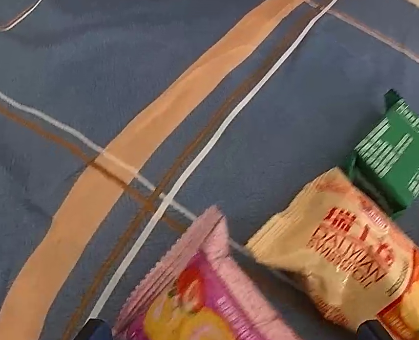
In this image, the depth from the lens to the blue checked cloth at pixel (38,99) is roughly 17.6 centimetres.
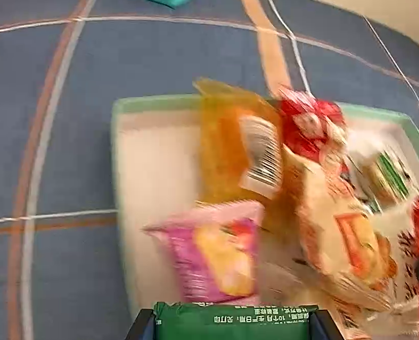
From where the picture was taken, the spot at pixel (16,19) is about 28.5 centimetres away.
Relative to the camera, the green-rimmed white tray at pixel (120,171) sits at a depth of 20.2 centimetres.
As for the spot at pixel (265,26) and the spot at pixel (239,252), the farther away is the spot at pixel (265,26).
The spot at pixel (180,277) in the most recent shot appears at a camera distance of 14.8 centimetres.
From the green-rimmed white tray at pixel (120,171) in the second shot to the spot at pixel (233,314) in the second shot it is 13.2 centimetres.
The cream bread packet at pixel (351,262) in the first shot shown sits 10.6 centimetres from the camera.
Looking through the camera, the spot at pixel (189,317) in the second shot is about 9.7 centimetres away.
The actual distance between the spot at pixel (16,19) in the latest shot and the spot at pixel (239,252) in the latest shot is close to 35.6 centimetres.
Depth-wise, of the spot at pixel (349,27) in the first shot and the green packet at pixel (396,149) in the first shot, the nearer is the green packet at pixel (396,149) in the first shot.
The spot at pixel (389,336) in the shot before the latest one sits 7.8 centimetres from the camera.
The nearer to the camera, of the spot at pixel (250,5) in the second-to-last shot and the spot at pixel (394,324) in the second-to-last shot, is the spot at pixel (394,324) in the second-to-last shot.
